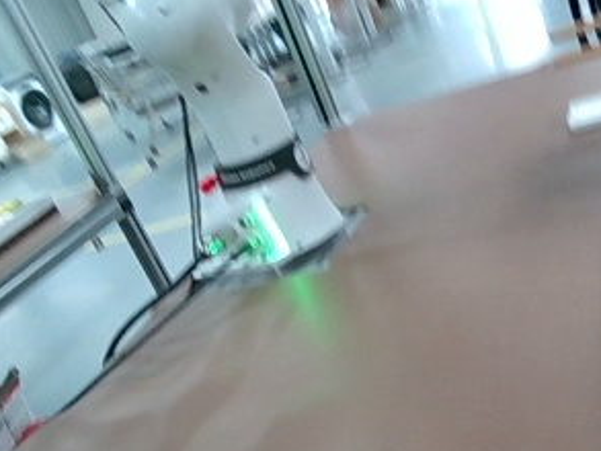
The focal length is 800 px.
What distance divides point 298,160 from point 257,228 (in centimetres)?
10.7

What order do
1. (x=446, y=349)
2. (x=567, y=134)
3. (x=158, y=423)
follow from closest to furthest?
(x=446, y=349)
(x=158, y=423)
(x=567, y=134)

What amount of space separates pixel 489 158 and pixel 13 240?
3.980 ft

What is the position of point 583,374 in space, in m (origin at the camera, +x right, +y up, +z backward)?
(0.227, -0.120, -0.610)

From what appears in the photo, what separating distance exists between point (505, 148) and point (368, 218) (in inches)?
9.76

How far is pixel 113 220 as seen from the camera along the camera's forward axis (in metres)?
2.039

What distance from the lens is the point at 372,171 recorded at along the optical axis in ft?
4.448

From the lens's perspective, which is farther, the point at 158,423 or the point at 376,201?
the point at 376,201

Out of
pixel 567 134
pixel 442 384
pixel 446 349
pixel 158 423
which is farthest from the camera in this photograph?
pixel 567 134

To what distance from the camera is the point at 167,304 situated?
3.710ft

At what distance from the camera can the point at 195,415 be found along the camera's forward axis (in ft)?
2.684

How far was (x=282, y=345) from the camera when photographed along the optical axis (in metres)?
0.882

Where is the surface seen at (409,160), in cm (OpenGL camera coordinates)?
(18.2, 10.7, -132.2)

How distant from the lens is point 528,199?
0.977m

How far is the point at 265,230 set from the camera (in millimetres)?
1080

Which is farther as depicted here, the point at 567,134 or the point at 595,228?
the point at 567,134

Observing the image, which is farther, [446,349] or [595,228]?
[595,228]

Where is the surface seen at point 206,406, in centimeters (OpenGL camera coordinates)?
(-9.4, -18.5, -82.2)

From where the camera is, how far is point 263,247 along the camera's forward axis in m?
1.082

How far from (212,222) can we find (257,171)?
0.363 ft

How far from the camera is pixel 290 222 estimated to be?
42.48 inches

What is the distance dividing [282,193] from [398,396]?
1.465ft

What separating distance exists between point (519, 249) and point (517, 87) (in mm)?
728
